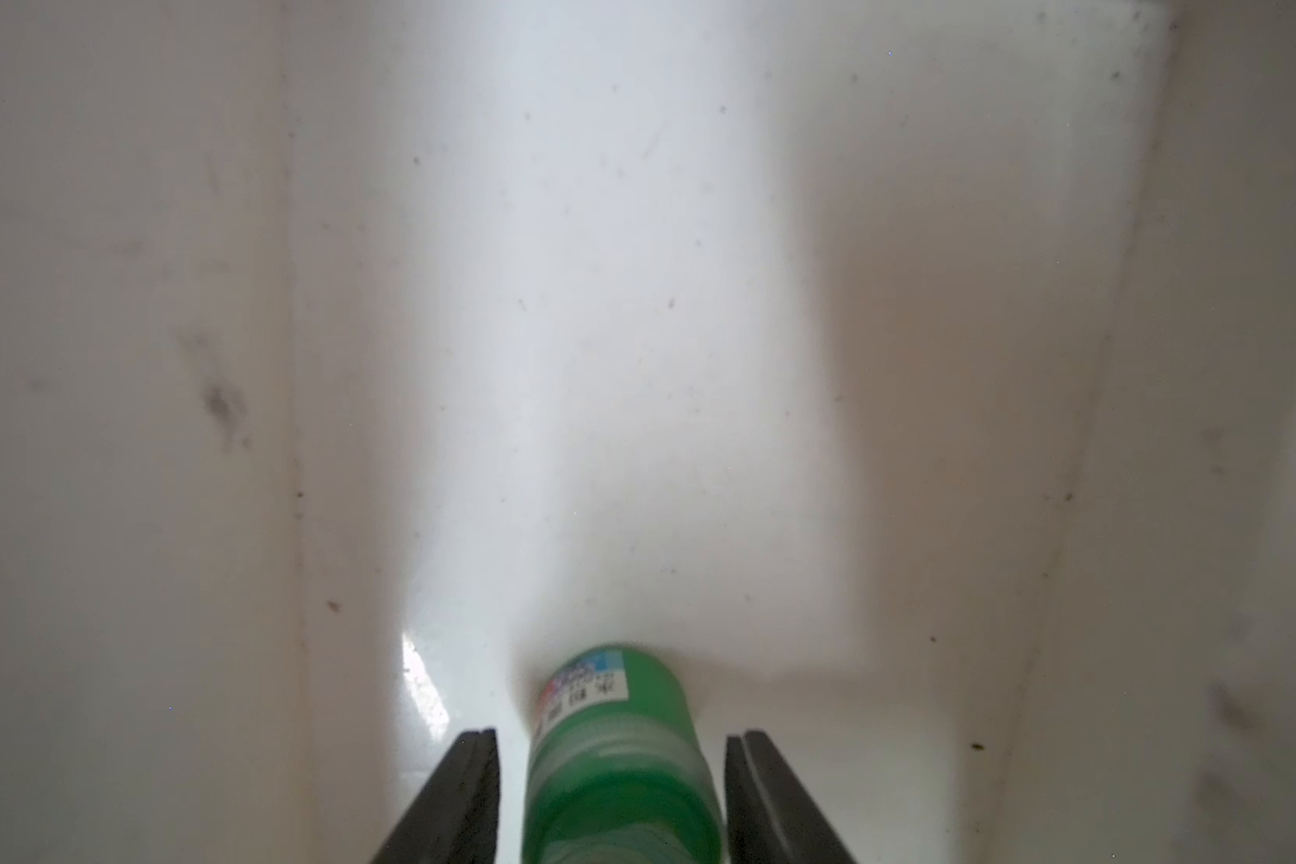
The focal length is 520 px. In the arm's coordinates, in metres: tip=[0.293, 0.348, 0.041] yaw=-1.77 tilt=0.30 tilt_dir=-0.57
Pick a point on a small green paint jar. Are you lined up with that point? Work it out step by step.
Small green paint jar: pixel (621, 806)
Where the gripper would land: (625, 764)
Error right in the image: about -0.003 m
Error up in the image: about 0.003 m
Image right, in the arm's axes = (cos(yaw), sin(yaw)) = (cos(-1.77), sin(-1.77)) = (-0.198, -0.980)
Image up, in the arm's axes = (-sin(yaw), cos(yaw)) = (0.980, -0.198)
Move = error right * image right + error up * image up = -0.003 * (-0.198, -0.980) + 0.003 * (0.980, -0.198) = (0.004, 0.002) m
Target = tip + move = (0.293, 0.348) + (0.004, 0.002) = (0.297, 0.350) m
Length of the move = sqrt(0.004^2 + 0.002^2) = 0.004 m
Lined up (within 0.02 m)? 0.004 < 0.02, so yes
